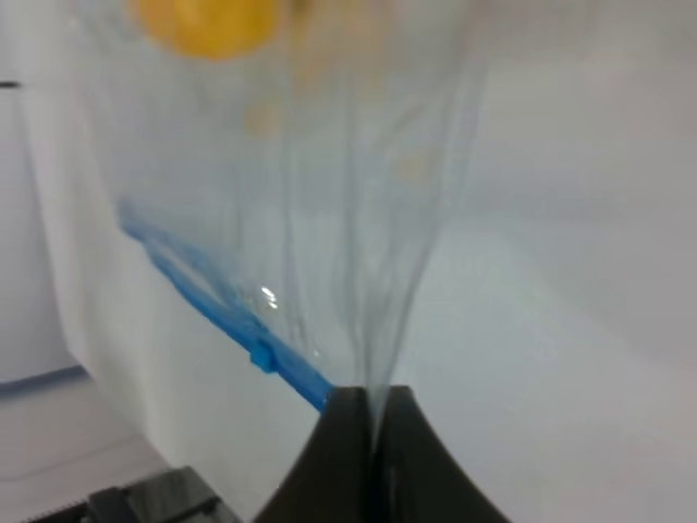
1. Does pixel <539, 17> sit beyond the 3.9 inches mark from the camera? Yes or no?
Yes
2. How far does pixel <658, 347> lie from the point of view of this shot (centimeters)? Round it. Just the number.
16
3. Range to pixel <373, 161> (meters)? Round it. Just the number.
0.26
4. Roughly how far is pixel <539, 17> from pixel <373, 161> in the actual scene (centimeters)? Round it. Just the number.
9
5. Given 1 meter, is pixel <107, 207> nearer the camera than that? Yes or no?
Yes
